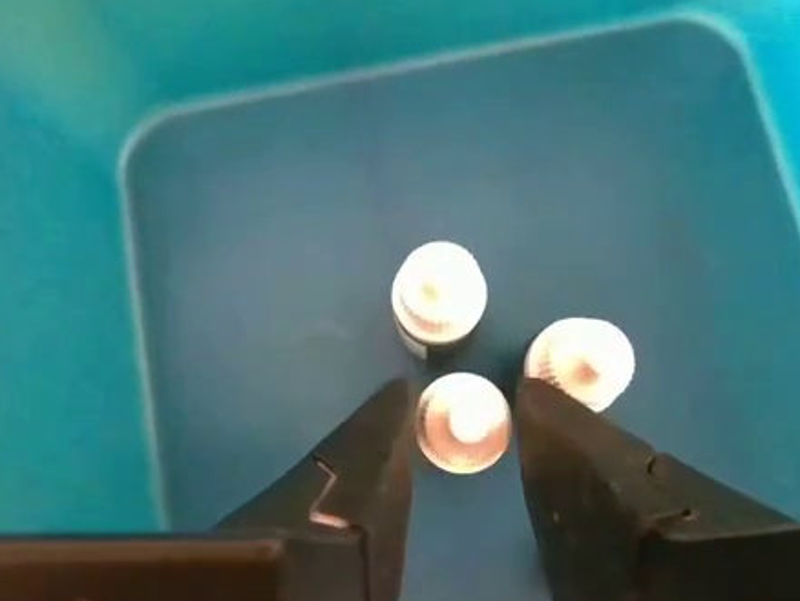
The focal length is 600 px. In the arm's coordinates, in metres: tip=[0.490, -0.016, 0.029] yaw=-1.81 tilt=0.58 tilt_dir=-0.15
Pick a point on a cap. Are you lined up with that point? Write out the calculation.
Cap: pixel (464, 424)
Where the gripper would land: (476, 412)
Offset right in the picture ≈ -0.001 m
Offset up in the picture ≈ -0.002 m
Picture right, in the arm's axes = (cos(yaw), sin(yaw)) = (cos(-1.81), sin(-1.81)) = (-0.237, -0.972)
Picture up, in the arm's axes = (-sin(yaw), cos(yaw)) = (0.972, -0.237)
Move = offset right × picture right + offset up × picture up = -0.001 × (-0.237, -0.972) + (-0.002) × (0.972, -0.237) = (-0.002, 0.001) m
Target = tip + move = (0.490, -0.016) + (-0.002, 0.001) = (0.488, -0.015) m
Distance to move = √((-0.002)² + 0.001²) = 0.002 m
Lined up (within 0.02 m)? 0.002 < 0.02, so yes
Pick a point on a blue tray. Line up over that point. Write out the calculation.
Blue tray: pixel (21, 258)
Where the gripper would land: (476, 412)
Offset right in the picture ≈ -0.085 m
Offset up in the picture ≈ 0.029 m
Picture right, in the arm's axes = (cos(yaw), sin(yaw)) = (cos(-1.81), sin(-1.81)) = (-0.237, -0.972)
Picture up, in the arm's axes = (-sin(yaw), cos(yaw)) = (0.972, -0.237)
Move = offset right × picture right + offset up × picture up = -0.085 × (-0.237, -0.972) + 0.029 × (0.972, -0.237) = (0.048, 0.076) m
Target = tip + move = (0.490, -0.016) + (0.048, 0.076) = (0.538, 0.060) m
Distance to move = √(0.048² + 0.076²) = 0.090 m
Already lined up (within 0.02 m)? 0.090 ≥ 0.02, so no
